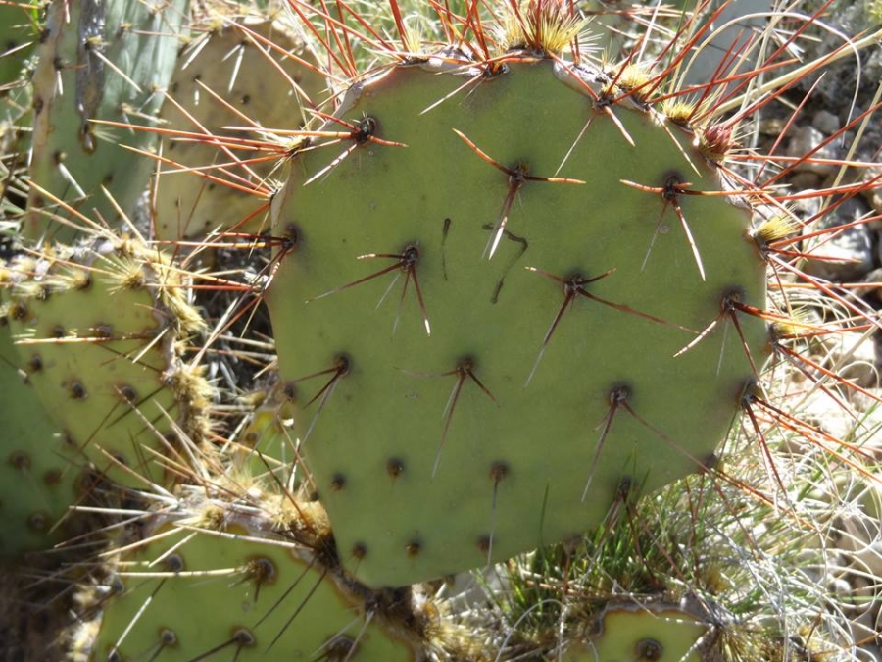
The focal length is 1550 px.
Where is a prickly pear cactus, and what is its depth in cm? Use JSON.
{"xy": [503, 310], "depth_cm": 46.1}
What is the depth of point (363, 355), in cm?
47.4
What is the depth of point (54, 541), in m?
0.621
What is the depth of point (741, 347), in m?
0.455
